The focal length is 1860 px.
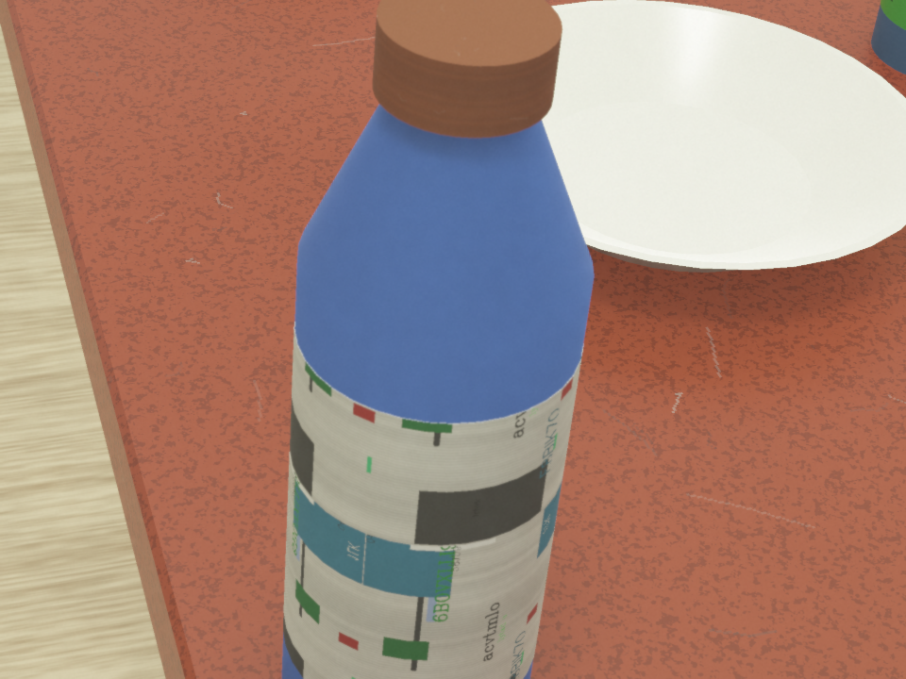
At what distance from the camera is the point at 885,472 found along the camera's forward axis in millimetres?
458

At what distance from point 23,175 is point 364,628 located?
58.17 inches

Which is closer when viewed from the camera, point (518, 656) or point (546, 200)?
point (546, 200)

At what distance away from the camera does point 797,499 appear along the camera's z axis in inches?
17.62

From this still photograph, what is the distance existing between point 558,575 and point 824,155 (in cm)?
19.8

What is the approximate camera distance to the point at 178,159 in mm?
543

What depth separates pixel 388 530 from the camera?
1.090 ft

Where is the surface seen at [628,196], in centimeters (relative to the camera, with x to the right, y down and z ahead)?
(5.1, -4.2, 54.0)

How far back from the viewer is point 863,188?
539mm

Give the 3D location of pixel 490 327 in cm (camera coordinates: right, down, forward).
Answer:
(0.6, -0.2, 30.6)

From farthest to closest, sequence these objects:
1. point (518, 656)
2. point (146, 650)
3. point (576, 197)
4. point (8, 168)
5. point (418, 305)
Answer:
point (8, 168) → point (146, 650) → point (576, 197) → point (518, 656) → point (418, 305)

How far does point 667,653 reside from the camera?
1.327 ft

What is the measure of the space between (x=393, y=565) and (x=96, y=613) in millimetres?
1031

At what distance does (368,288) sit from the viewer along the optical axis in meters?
0.31

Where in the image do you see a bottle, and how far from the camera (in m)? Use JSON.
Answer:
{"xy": [435, 358], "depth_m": 0.307}

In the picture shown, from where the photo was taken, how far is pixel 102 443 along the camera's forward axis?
57.87 inches

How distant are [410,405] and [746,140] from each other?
0.28 m

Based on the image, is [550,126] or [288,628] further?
[550,126]
